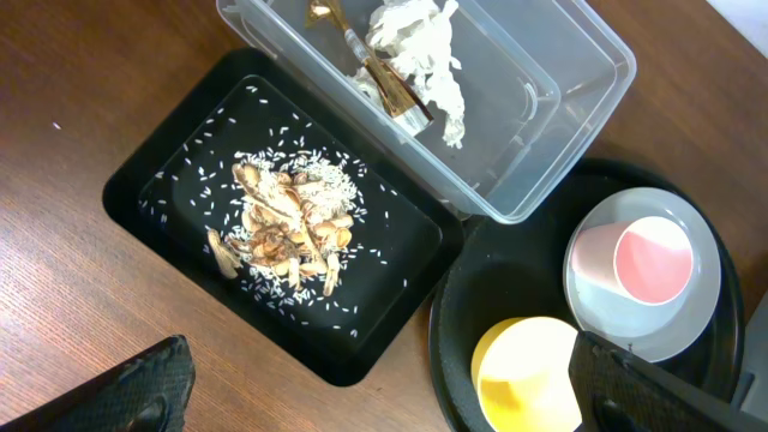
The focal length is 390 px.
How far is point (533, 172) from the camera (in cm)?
34.0
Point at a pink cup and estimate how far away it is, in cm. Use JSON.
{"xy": [648, 257], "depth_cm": 33.6}
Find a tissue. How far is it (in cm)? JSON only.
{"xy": [414, 42], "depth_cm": 36.1}
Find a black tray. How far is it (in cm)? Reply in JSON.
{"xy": [157, 180], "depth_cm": 35.2}
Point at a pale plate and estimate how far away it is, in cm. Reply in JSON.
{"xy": [690, 324], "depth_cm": 42.8}
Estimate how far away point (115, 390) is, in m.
0.069
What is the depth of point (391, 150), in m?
0.350
